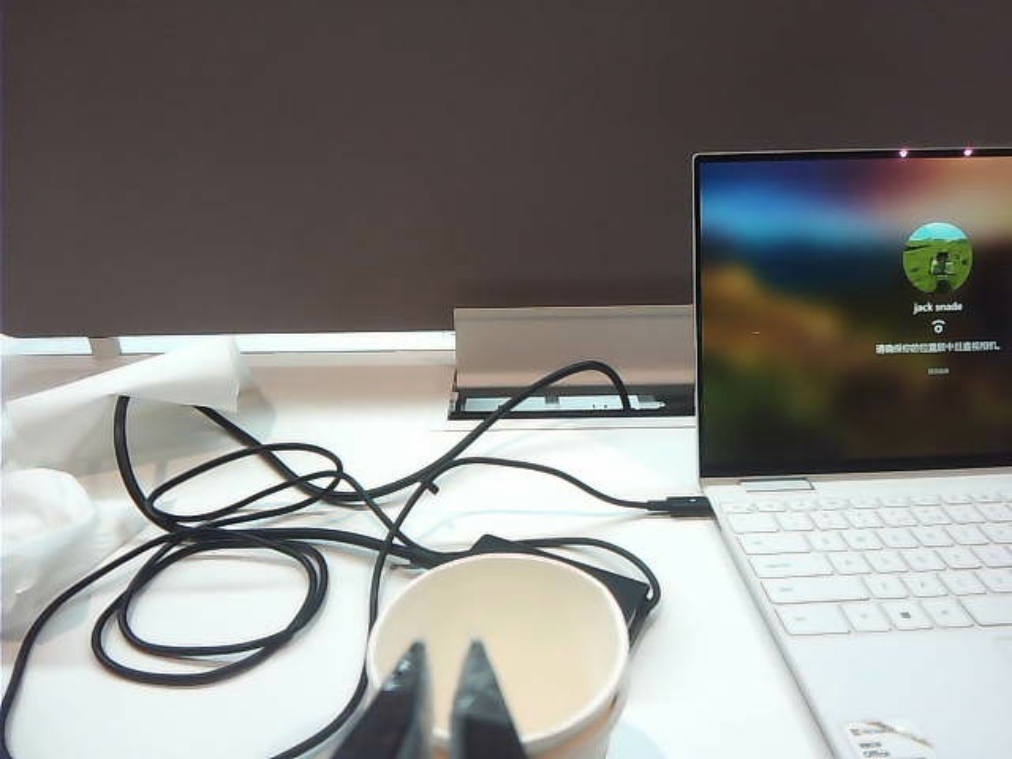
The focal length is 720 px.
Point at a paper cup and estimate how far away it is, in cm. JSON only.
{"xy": [549, 625], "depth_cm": 22.2}
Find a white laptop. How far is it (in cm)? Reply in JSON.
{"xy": [856, 269], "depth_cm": 43.2}
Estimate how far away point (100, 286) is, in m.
0.612
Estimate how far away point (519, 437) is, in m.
0.503
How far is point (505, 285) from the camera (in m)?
0.613
